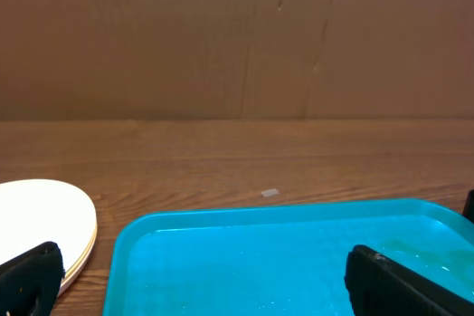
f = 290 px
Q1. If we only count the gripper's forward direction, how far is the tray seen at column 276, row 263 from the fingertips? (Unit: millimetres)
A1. About 150 millimetres.

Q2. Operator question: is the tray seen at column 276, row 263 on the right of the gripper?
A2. Yes.

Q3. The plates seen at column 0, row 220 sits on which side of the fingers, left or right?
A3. Left.

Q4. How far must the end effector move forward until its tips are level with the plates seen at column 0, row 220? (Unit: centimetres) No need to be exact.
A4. About 19 centimetres.

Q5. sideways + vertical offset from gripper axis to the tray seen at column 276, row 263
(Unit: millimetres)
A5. 74 millimetres right; 160 millimetres down.

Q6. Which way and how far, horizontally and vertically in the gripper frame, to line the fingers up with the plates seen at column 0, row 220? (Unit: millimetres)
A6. 229 millimetres left; 138 millimetres down.

